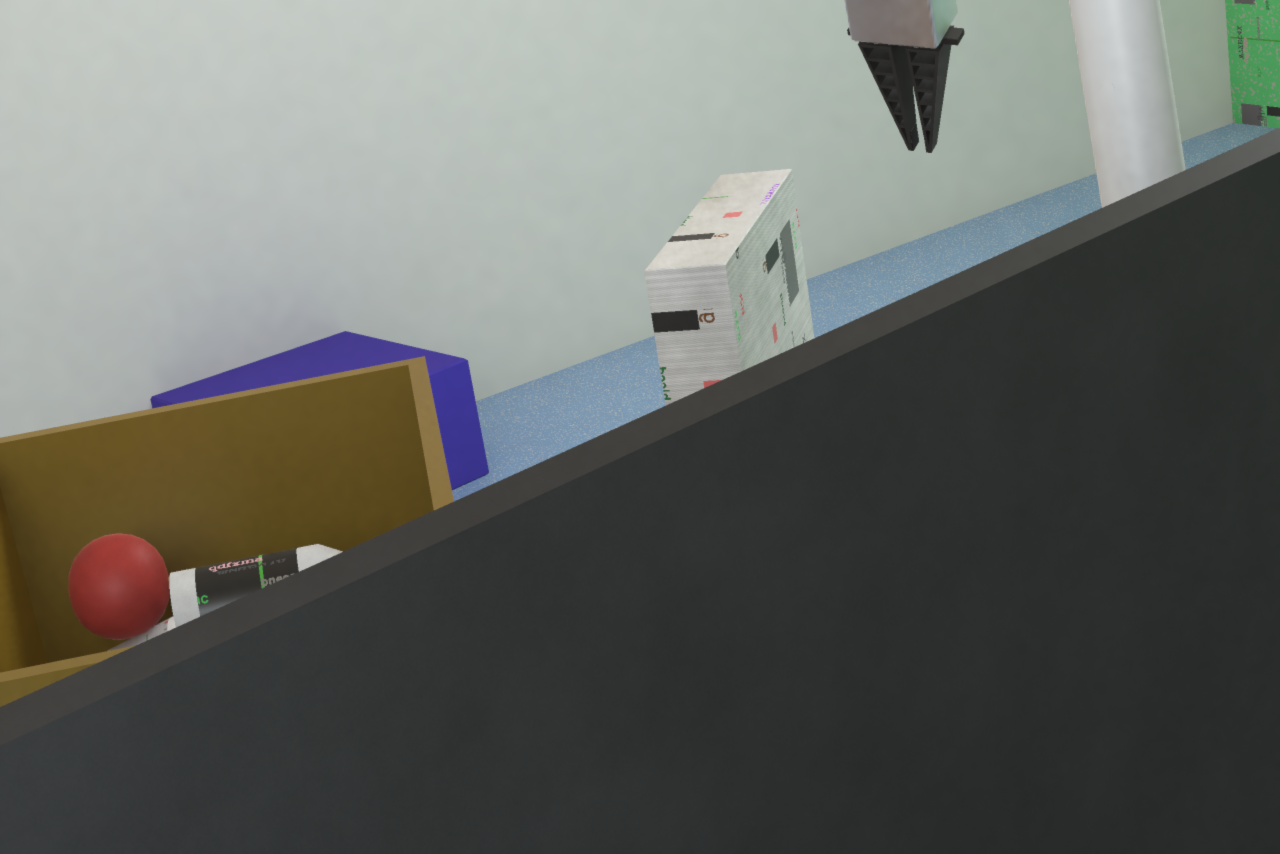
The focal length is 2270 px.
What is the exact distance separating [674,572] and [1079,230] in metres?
0.218

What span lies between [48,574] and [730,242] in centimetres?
50.4

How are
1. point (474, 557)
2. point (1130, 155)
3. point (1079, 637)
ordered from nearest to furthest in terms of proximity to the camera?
point (474, 557) < point (1079, 637) < point (1130, 155)

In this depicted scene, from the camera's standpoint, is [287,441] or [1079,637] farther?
[287,441]

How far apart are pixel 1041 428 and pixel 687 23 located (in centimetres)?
369.2

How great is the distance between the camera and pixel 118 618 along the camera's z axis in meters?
1.356

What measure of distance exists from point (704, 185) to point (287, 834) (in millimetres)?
3943

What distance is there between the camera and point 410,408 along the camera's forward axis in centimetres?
151.3

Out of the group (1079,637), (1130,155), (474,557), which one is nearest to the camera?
(474,557)

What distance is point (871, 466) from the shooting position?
0.728m

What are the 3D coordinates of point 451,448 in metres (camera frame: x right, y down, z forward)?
(-0.319, 0.036, 3.842)

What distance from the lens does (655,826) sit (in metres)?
0.689

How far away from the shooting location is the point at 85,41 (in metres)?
3.711

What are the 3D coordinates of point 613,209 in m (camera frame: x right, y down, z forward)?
(-0.051, -0.419, 4.378)

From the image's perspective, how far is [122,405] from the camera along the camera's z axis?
3875 millimetres

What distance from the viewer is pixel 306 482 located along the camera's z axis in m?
1.519

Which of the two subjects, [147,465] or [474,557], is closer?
[474,557]

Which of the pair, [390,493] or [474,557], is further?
[390,493]

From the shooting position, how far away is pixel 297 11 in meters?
3.916

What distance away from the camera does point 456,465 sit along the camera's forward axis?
3855mm

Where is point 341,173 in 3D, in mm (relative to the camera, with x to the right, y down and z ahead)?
(-529, -449, 4027)

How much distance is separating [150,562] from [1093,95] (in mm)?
664
